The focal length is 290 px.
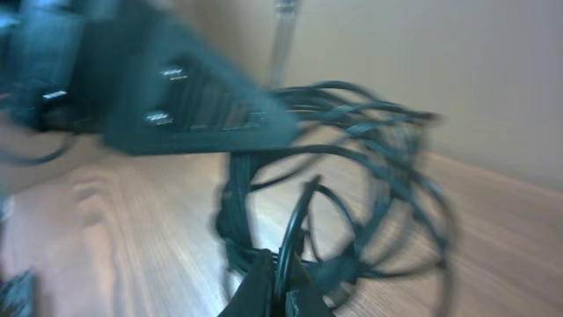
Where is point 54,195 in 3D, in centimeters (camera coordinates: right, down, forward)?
(-57.5, 9.5, 72.6)

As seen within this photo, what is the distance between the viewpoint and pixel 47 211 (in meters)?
0.664

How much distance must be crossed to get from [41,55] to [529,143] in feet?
2.145

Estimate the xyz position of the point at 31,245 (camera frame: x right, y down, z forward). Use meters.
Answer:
(-0.499, 0.176, 0.570)

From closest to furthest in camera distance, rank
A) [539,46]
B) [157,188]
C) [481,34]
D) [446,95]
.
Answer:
1. [539,46]
2. [481,34]
3. [446,95]
4. [157,188]

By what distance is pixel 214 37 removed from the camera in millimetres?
958

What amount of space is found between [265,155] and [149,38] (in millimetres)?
73

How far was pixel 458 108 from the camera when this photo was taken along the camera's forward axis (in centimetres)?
55.7

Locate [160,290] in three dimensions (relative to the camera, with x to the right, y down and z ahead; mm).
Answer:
(-180, 202, 433)

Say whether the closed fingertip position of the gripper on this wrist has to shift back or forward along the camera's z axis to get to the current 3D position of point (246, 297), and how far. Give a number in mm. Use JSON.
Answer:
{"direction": "back", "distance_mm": 33}

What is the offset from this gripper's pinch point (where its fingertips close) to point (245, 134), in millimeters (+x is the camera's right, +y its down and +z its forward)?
(-15, -46, 39)

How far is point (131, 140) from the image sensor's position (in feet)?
0.415

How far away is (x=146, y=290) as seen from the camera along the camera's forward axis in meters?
0.437

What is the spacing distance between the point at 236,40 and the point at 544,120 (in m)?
0.875

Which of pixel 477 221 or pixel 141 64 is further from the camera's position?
pixel 477 221

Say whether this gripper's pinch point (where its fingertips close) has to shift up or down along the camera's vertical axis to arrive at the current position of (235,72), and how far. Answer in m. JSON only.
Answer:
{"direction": "up", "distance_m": 0.074}

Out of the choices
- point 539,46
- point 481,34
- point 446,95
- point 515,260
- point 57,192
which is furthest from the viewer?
point 57,192

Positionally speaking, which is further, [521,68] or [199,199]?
[199,199]

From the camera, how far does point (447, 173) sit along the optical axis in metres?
0.564

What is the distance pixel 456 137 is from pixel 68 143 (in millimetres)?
986

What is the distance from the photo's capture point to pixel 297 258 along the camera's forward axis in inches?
3.24

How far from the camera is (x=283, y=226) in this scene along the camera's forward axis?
1.661 ft

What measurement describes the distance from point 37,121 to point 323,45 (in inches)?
28.59

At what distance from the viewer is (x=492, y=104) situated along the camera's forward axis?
0.510 meters

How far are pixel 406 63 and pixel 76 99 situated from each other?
62.1 cm

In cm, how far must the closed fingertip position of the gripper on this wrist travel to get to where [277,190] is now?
50.6

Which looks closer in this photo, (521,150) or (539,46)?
(539,46)
